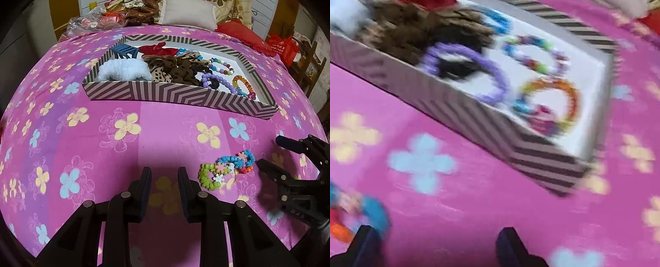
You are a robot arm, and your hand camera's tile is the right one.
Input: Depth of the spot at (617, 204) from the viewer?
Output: approximately 6.7 in
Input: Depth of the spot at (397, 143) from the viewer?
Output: approximately 6.1 in
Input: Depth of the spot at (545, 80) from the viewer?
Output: approximately 9.4 in
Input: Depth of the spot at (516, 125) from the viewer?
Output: approximately 5.6 in
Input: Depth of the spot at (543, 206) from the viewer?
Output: approximately 6.1 in
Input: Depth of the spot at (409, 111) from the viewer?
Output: approximately 6.9 in
